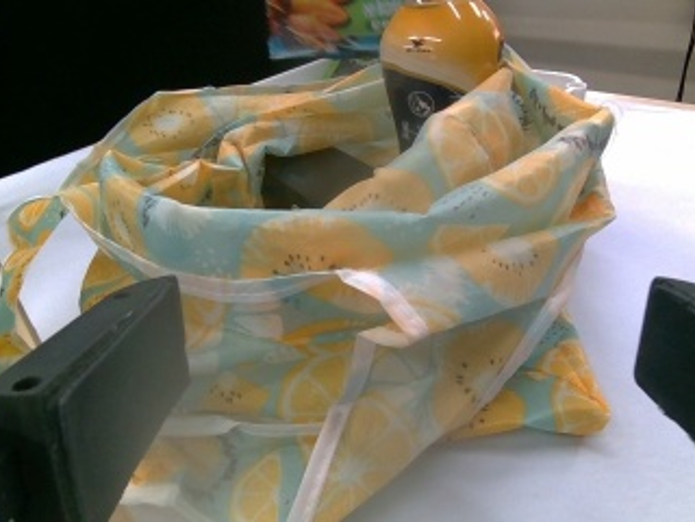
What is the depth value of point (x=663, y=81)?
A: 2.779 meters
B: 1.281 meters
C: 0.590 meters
B: 1.281 meters
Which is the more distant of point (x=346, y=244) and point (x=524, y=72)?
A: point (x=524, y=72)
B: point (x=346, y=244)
A: point (x=524, y=72)
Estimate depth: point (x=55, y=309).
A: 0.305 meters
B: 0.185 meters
A: 0.305 meters
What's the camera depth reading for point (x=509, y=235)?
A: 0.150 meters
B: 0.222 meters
A: 0.150 meters
